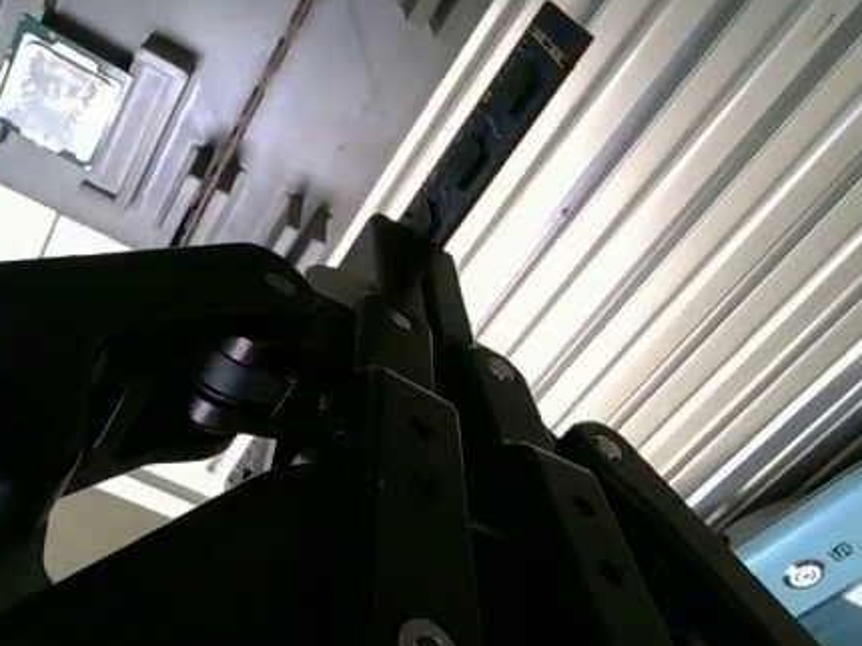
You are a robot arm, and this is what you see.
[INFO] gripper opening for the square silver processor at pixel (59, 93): 3.6 cm.
